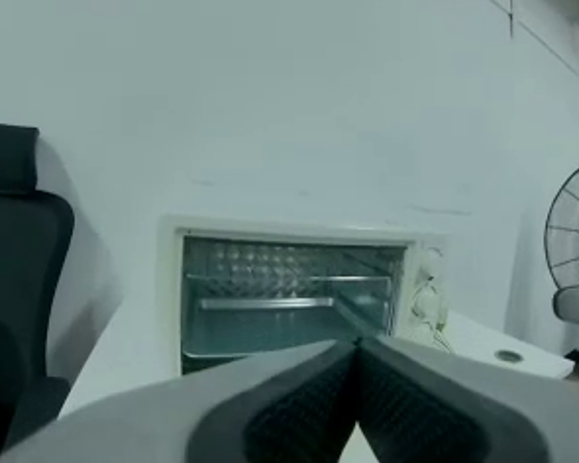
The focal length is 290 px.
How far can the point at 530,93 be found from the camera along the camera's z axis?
1.095 meters

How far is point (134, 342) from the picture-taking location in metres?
0.535

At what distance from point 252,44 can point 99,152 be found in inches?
19.50

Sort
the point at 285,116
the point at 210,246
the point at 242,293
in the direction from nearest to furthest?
the point at 210,246 → the point at 242,293 → the point at 285,116

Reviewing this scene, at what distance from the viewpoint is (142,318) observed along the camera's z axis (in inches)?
24.85

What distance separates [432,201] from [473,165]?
0.900 feet

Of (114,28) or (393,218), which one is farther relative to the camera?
(393,218)

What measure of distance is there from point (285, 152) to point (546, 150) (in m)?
1.447

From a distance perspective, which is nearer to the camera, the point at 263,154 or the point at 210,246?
the point at 210,246

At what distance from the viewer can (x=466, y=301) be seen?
1.097m

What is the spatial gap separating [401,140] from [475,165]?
40.1 centimetres

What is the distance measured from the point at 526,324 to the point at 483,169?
963 mm

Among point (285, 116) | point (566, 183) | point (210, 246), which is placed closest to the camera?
point (210, 246)

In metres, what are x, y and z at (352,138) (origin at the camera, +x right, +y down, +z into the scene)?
(0.188, -0.288, 0.868)

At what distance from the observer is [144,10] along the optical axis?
657mm

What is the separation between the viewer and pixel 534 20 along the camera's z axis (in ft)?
3.491

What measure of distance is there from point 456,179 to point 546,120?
0.859 m

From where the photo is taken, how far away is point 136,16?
0.655m

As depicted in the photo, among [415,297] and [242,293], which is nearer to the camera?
[415,297]

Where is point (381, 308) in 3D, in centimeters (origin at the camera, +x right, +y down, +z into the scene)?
(15.1, 13.3, 47.8)

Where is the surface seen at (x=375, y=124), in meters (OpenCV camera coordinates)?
(0.271, -0.345, 0.882)

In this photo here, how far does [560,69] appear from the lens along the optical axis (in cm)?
117.2

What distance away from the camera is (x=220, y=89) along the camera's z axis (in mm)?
748
